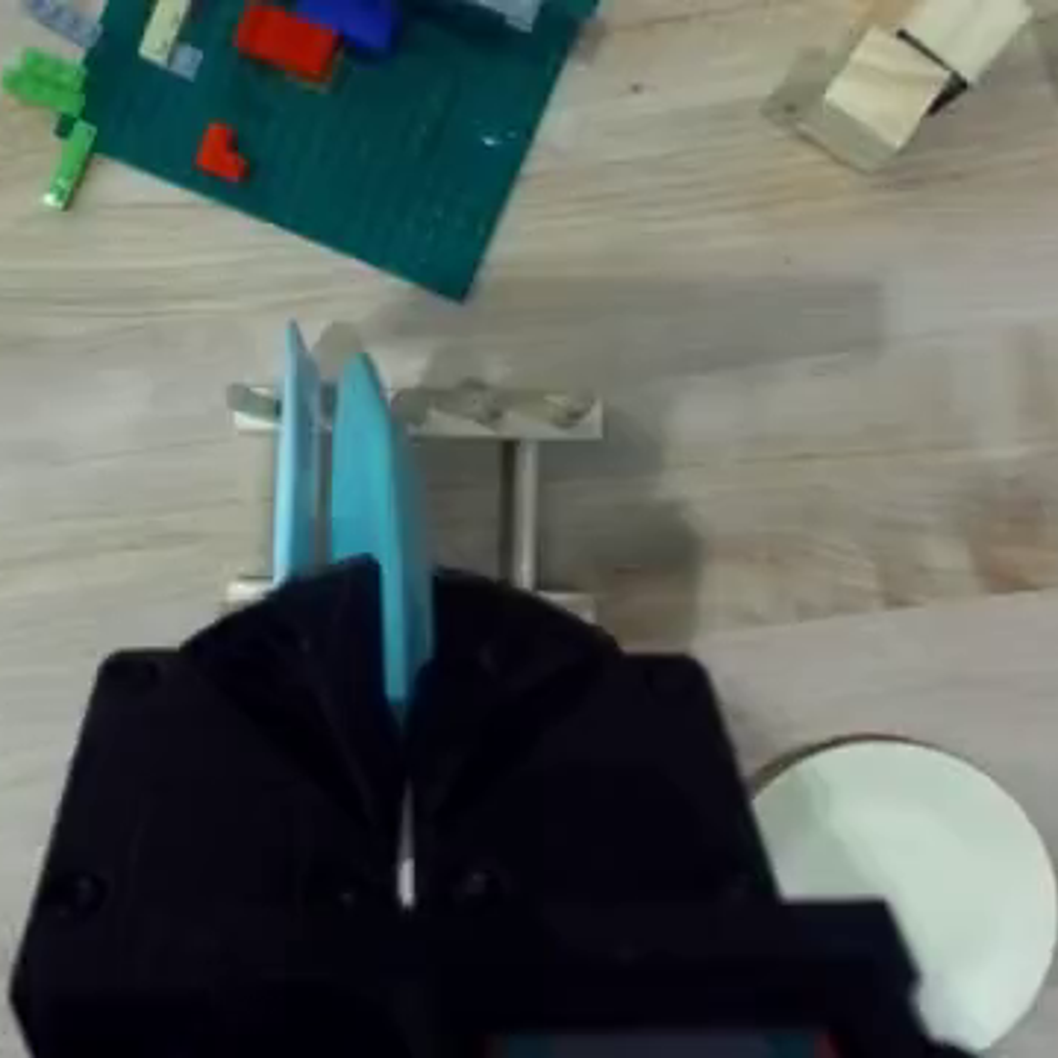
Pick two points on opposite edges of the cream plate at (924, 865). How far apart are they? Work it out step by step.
True size: about 10.8 cm
Opposite edges: (806, 758), (1042, 980)
Size in pixels = sqrt((1042 - 806)^2 + (980 - 758)^2) = 324 px
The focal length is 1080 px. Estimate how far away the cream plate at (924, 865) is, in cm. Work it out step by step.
Depth = focal length * true size / size in pixels = 1080 * 10.8 / 324 = 36.0 cm
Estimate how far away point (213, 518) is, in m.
0.388
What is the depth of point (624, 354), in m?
0.379
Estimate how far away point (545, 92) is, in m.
0.378
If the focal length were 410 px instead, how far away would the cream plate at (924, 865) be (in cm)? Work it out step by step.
Depth = focal length * true size / size in pixels = 410 * 10.8 / 324 = 13.7 cm
